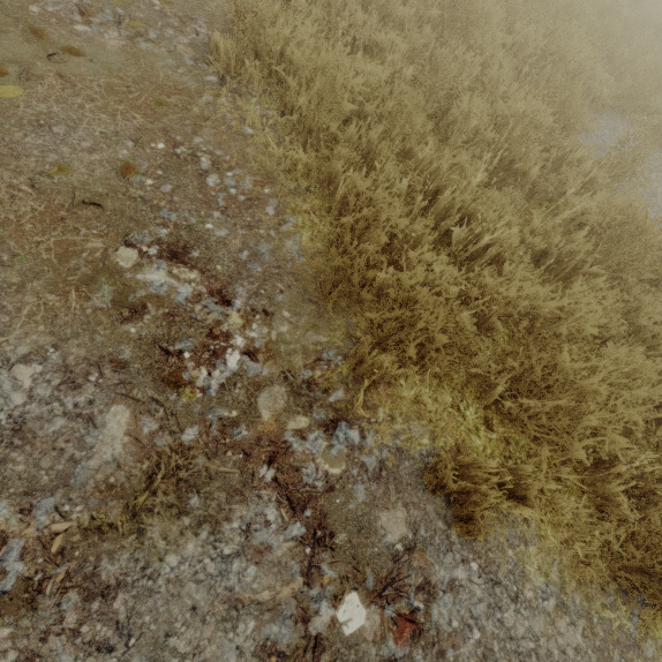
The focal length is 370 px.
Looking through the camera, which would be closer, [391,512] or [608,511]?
[391,512]

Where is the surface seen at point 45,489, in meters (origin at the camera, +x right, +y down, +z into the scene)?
(-1.21, 0.67, 1.61)

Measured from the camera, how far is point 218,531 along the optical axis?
1.75 m

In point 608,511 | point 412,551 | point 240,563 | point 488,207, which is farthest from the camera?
point 488,207

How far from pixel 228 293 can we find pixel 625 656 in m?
3.22

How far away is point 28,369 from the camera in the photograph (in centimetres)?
178

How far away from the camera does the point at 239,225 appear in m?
2.54

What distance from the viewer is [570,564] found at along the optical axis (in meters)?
2.28

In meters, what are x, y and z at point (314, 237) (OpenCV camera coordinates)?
(-0.12, -0.69, 2.72)

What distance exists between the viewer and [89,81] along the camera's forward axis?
263 cm

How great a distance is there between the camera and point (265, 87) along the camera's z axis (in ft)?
10.7

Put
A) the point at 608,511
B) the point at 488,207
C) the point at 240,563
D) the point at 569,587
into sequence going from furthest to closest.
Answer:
1. the point at 488,207
2. the point at 608,511
3. the point at 569,587
4. the point at 240,563

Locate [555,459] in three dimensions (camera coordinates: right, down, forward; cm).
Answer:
(161, 92, 259)

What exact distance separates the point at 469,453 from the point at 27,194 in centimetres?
306

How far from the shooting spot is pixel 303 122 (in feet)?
9.71

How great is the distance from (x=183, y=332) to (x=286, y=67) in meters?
2.68

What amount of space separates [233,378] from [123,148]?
174cm

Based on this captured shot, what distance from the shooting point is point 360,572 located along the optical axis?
187cm

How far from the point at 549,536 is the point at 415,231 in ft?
7.26

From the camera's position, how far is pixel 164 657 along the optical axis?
1.50 meters

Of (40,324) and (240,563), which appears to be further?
(40,324)

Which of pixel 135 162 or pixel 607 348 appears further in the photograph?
pixel 607 348

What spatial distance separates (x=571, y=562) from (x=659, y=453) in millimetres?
1026
